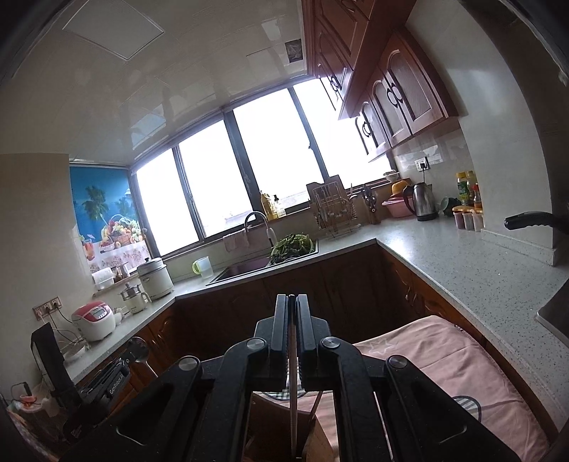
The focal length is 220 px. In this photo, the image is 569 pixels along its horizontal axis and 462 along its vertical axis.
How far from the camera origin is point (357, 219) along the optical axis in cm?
154.0

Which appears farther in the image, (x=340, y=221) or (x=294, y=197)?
(x=294, y=197)

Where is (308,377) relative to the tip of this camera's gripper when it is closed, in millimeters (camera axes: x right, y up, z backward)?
(6, -11, 62)

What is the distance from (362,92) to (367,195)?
2.402 feet

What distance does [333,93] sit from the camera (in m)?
1.393

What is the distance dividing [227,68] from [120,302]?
1.970m

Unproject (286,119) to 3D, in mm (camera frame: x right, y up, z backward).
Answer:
(-26, 1152, -1805)

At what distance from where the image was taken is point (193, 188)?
2.033 meters

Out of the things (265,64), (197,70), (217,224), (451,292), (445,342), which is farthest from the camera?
(217,224)

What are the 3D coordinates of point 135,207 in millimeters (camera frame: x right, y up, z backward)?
(-1745, 411, -2016)

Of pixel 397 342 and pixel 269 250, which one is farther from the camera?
pixel 269 250

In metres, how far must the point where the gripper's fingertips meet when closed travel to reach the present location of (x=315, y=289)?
1.174

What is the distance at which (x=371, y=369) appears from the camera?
66 millimetres

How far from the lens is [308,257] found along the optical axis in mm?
1259

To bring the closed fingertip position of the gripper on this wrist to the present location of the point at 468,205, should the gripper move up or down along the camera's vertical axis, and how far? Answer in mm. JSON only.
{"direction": "up", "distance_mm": 217}

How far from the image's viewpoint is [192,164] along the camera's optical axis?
6.514 ft

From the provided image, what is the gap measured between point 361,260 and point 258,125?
1.547 metres

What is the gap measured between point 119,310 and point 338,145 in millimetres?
2234

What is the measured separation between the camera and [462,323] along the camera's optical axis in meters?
0.375

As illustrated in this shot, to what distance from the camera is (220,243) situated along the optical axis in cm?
186.7

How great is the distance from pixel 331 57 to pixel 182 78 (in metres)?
1.040

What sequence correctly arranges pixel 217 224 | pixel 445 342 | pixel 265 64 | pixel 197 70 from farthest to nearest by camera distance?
pixel 217 224 > pixel 265 64 > pixel 197 70 > pixel 445 342

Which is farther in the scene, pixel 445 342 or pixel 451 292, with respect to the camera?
pixel 451 292

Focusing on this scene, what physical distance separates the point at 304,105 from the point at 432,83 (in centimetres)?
153.0

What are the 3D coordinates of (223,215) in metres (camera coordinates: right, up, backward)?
(-0.639, 0.271, -2.045)

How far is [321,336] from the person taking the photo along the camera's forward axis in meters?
0.086

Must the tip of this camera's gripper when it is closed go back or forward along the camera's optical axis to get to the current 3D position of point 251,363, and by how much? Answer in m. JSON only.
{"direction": "back", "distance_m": 0.059}
